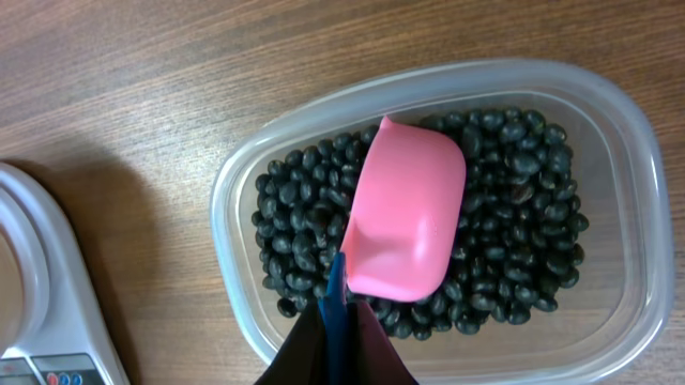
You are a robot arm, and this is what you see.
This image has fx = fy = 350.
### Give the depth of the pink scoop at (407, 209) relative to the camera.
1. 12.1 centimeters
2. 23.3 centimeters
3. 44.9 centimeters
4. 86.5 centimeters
1.

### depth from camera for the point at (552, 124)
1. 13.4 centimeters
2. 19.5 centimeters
1.

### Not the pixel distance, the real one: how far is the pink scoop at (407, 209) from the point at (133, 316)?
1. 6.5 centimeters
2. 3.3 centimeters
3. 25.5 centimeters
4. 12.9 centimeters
3.

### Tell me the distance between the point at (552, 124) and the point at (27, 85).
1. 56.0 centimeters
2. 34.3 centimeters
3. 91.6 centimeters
2.

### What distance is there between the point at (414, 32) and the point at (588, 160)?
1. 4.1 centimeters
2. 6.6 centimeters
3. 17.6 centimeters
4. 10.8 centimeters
4.

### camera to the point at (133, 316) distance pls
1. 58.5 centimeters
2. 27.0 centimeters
2.

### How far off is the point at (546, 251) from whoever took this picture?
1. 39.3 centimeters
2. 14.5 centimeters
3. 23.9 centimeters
2.

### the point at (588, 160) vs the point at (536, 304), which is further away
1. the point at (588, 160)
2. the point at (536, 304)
1.

